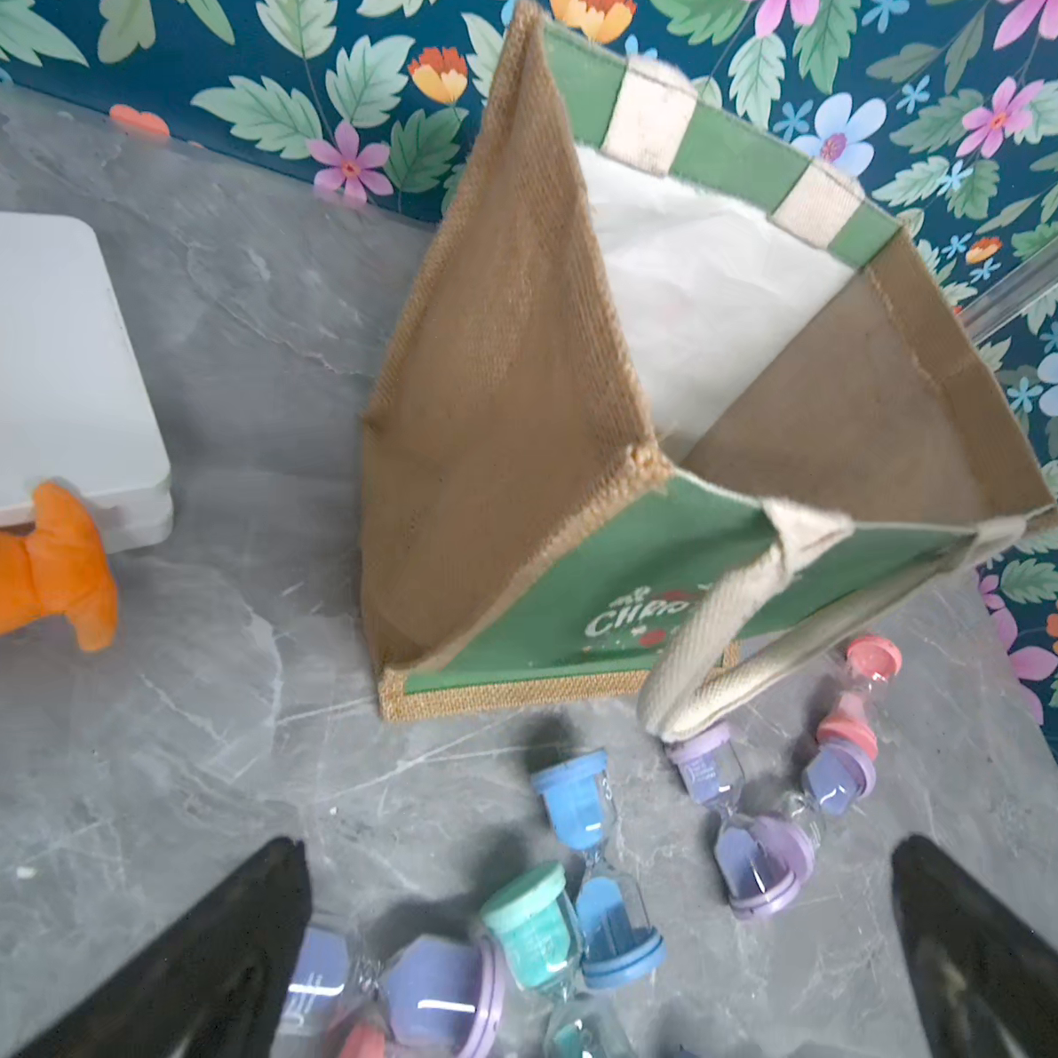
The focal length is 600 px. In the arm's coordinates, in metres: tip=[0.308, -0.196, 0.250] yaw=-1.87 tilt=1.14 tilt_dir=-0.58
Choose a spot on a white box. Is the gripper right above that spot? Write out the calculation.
White box: at (28, 362)
Spot straight below the gripper: (339, 926)
Error right in the picture ≈ -0.177 m
Error up in the picture ≈ 0.180 m
Picture right, in the arm's axes = (cos(yaw), sin(yaw)) = (cos(-1.87), sin(-1.87)) = (-0.295, -0.956)
Picture up, in the arm's axes = (-sin(yaw), cos(yaw)) = (0.956, -0.295)
Move = error right × picture right + error up × picture up = -0.177 × (-0.295, -0.956) + 0.180 × (0.956, -0.295) = (0.224, 0.116) m
Target = tip + move = (0.308, -0.196) + (0.224, 0.116) = (0.532, -0.080) m
Length of the move = √(0.224² + 0.116²) = 0.252 m
Lined up (within 0.02 m)? 0.252 ≥ 0.02, so no
